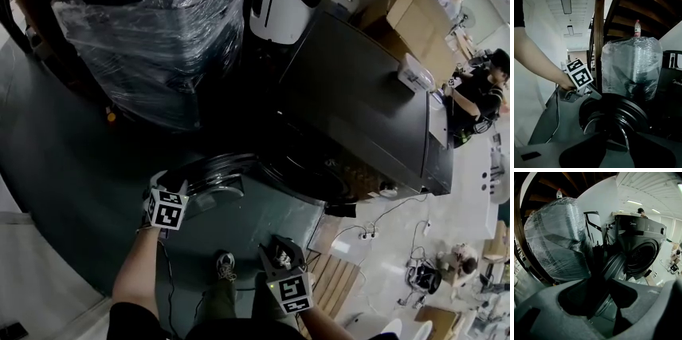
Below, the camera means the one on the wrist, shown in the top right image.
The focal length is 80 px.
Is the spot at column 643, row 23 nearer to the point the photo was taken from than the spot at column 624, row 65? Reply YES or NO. NO
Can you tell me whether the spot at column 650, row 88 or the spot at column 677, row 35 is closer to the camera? spot at column 650, row 88
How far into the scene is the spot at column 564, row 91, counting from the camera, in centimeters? 32.4
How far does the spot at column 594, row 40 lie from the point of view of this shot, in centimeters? 136.8
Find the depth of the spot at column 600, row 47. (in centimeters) 138.0
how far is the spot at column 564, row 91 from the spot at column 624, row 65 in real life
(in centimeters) 53.9
